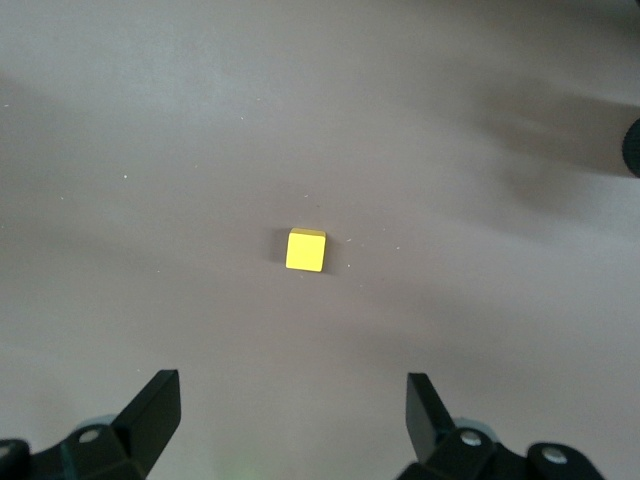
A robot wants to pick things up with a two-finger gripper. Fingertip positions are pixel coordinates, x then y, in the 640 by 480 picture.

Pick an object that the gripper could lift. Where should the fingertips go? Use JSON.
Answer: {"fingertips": [[282, 244], [330, 250]]}

